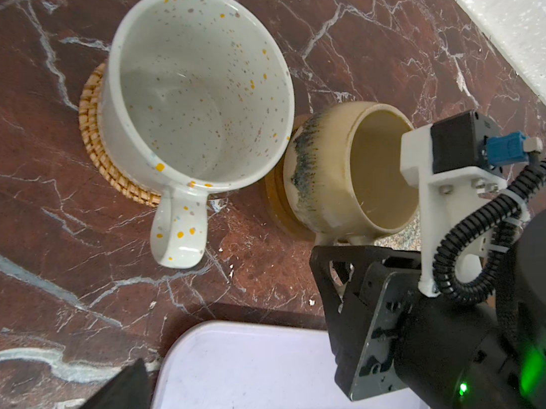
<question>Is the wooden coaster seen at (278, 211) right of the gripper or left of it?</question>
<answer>Left</answer>
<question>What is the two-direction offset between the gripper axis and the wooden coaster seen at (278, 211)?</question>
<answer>2.2 centimetres to the left, 5.3 centimetres down</answer>
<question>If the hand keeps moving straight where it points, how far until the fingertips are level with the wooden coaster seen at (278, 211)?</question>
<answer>18.3 centimetres</answer>
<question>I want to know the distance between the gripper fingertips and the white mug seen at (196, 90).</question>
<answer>20.2 centimetres</answer>
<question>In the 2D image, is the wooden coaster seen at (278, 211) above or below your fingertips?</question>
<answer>Above</answer>
